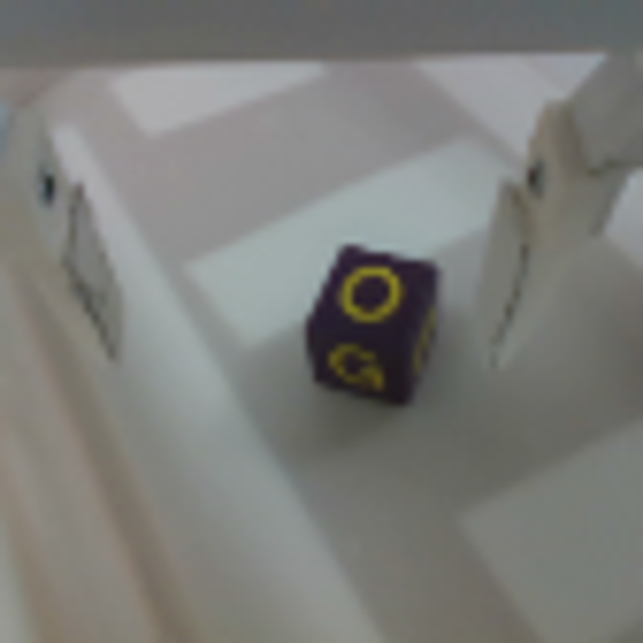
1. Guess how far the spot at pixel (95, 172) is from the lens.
35.2cm
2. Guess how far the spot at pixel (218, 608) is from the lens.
23.6cm
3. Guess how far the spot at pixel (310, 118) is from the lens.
36.9cm
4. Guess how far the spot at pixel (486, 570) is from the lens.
24.0cm
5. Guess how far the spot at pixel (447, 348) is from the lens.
29.0cm
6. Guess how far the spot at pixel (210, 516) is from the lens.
25.4cm
